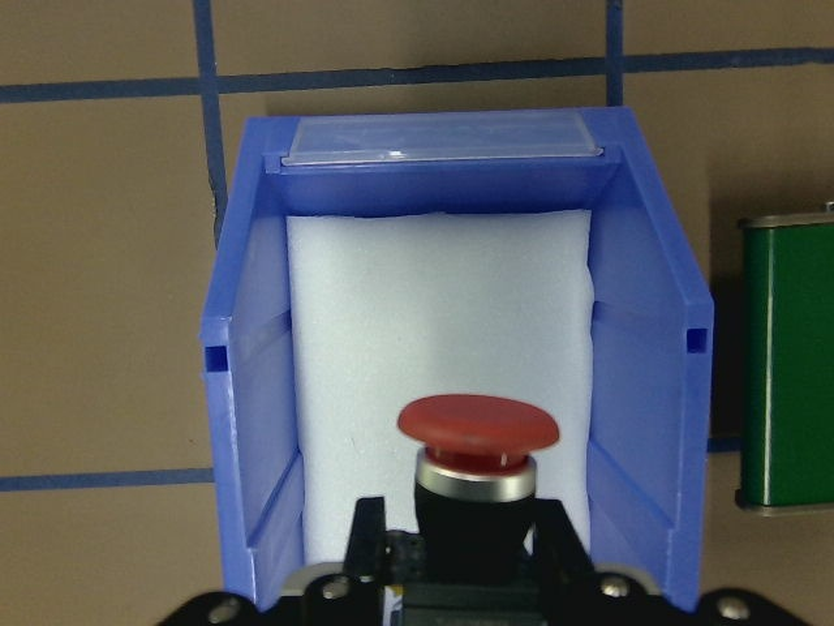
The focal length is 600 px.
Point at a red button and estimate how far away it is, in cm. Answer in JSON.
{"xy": [488, 433], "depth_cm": 13.1}
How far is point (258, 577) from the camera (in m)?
0.259
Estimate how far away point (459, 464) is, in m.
0.133
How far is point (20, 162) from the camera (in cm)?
35.4
